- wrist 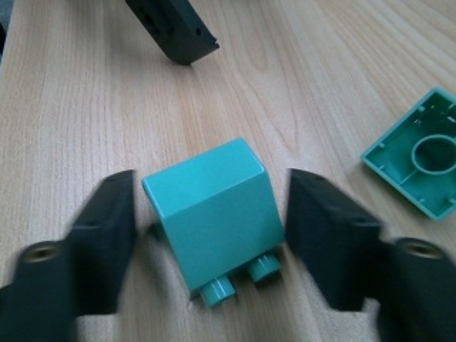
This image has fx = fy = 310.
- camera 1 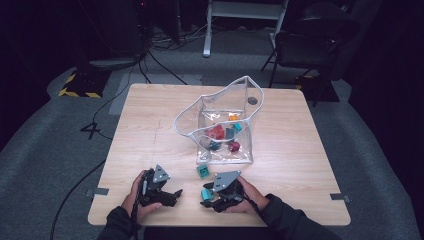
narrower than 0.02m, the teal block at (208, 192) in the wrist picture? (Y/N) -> N
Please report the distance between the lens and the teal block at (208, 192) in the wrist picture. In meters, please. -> 0.080m
